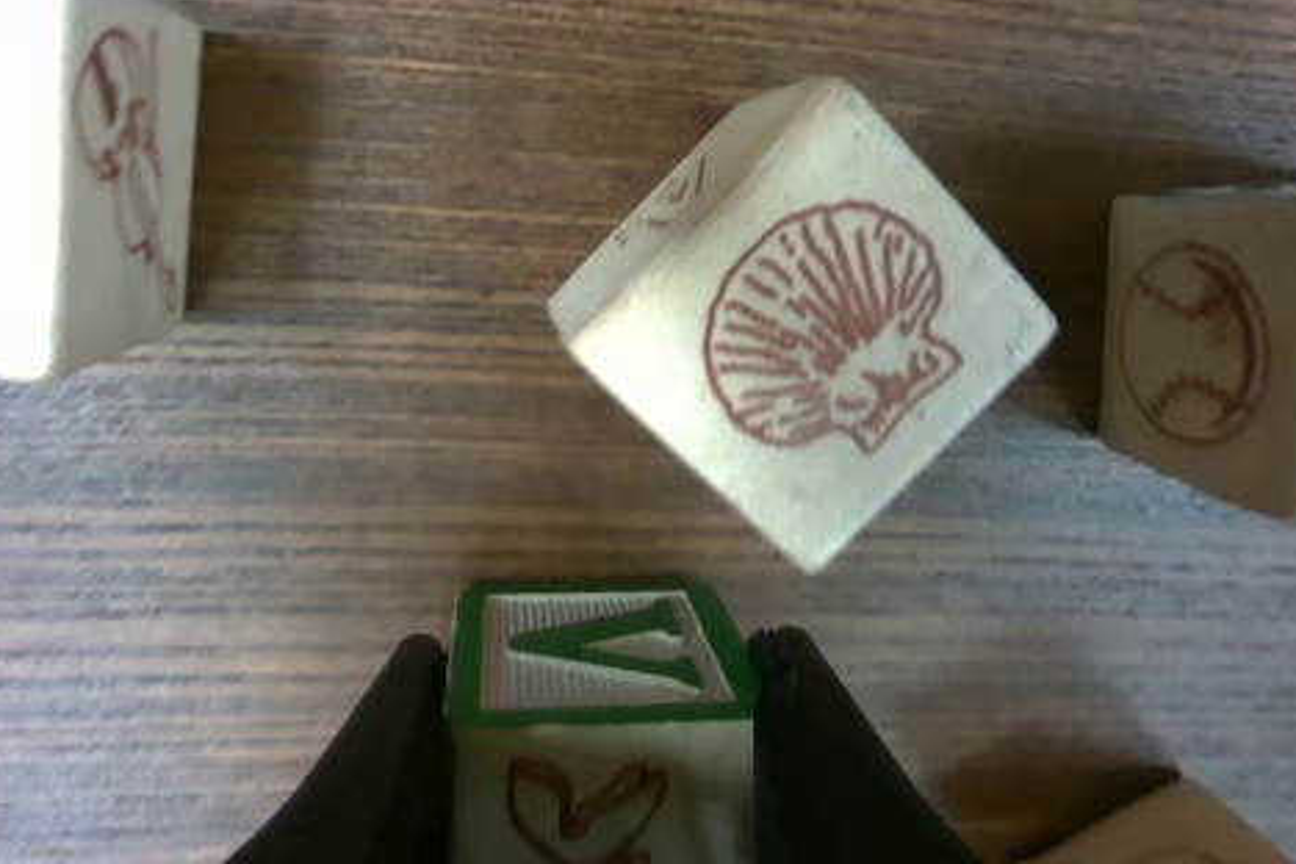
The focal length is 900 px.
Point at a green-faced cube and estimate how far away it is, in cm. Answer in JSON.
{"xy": [602, 674], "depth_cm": 8.4}
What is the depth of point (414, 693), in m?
0.078
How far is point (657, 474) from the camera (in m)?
0.107
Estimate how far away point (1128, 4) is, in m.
0.100
